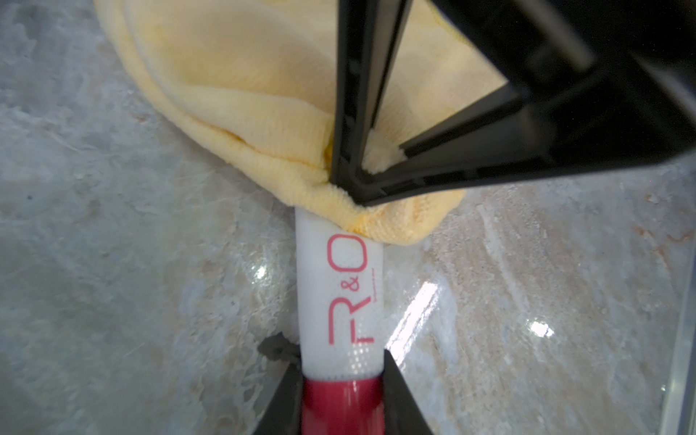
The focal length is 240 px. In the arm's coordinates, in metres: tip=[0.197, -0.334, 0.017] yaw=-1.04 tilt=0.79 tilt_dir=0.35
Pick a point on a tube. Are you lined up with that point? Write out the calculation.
Tube: pixel (339, 293)
Going straight down, the gripper lands at: (344, 356)
Offset right in the picture ≈ -0.006 m
Offset up in the picture ≈ 0.022 m
Picture right, in the arm's axes = (cos(yaw), sin(yaw)) = (cos(-1.04), sin(-1.04)) = (0.506, -0.862)
Picture up, in the arm's axes = (-sin(yaw), cos(yaw)) = (0.862, 0.506)
Move = offset right * picture right + offset up * picture up = -0.006 * (0.506, -0.862) + 0.022 * (0.862, 0.506) = (0.016, 0.016) m
Target = tip + move = (0.197, -0.334) + (0.016, 0.016) = (0.213, -0.318) m
Distance to move = sqrt(0.016^2 + 0.016^2) = 0.023 m
Lined up (within 0.02 m)? 0.023 >= 0.02, so no
